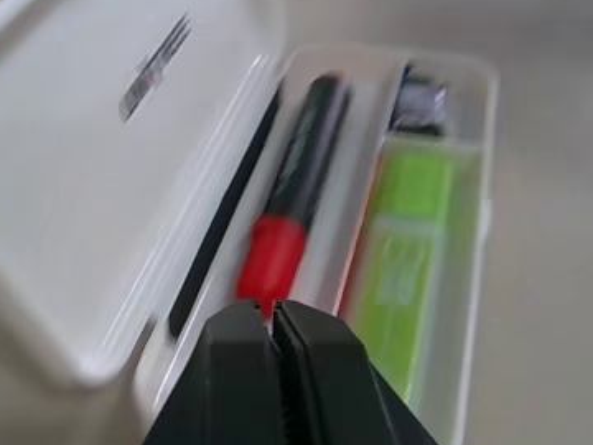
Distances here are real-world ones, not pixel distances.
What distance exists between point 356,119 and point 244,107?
45 mm

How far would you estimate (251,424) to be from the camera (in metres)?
0.065

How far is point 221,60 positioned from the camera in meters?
0.244

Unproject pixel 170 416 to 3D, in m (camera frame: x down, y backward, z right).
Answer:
(0.021, -0.067, -0.013)

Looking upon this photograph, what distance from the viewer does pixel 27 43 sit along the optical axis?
153 millimetres

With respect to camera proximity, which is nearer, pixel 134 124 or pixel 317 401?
pixel 317 401

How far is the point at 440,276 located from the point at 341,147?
0.068m

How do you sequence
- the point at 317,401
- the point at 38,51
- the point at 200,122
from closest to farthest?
the point at 317,401, the point at 38,51, the point at 200,122

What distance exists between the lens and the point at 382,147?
25.1 cm

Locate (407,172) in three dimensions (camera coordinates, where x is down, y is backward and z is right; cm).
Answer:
(-1.7, -24.1, 3.9)

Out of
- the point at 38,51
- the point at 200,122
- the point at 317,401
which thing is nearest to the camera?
the point at 317,401

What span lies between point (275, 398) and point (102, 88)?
13.3 centimetres

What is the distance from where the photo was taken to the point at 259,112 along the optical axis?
0.862 feet

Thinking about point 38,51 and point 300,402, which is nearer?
point 300,402

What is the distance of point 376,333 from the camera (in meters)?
0.189

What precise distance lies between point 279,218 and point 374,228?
32 mm

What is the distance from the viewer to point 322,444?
0.211ft

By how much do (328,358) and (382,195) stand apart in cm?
16.0

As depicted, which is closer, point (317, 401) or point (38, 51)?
point (317, 401)

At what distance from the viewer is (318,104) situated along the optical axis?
0.261 meters

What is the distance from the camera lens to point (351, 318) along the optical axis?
0.194 m

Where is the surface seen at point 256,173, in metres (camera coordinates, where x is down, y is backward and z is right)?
(-0.017, -0.243, -0.016)

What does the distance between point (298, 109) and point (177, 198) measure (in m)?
0.079
